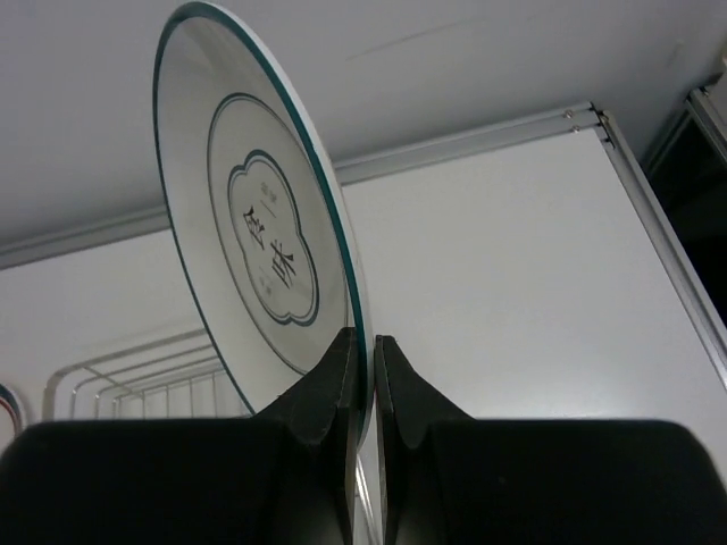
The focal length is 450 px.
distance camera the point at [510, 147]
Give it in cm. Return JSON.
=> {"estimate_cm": 63.0}
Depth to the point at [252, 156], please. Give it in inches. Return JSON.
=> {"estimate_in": 7.3}
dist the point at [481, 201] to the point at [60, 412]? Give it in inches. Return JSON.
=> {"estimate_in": 24.0}
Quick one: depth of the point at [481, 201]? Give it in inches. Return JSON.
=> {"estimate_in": 23.4}
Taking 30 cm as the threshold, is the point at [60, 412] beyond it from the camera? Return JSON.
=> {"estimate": true}
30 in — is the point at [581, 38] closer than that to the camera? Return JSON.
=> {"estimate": true}
